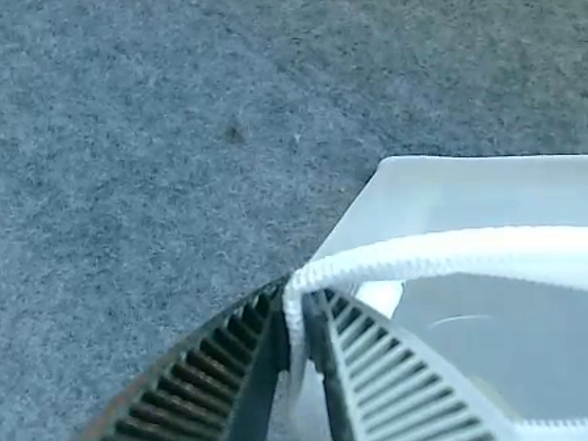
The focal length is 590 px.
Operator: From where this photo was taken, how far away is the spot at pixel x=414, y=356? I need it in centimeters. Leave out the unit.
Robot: 10.4
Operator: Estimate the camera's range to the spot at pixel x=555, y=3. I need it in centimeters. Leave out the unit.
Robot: 34.0
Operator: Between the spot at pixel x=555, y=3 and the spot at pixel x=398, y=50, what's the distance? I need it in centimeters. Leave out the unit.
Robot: 9.8
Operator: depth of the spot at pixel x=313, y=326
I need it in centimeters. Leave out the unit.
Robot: 12.4
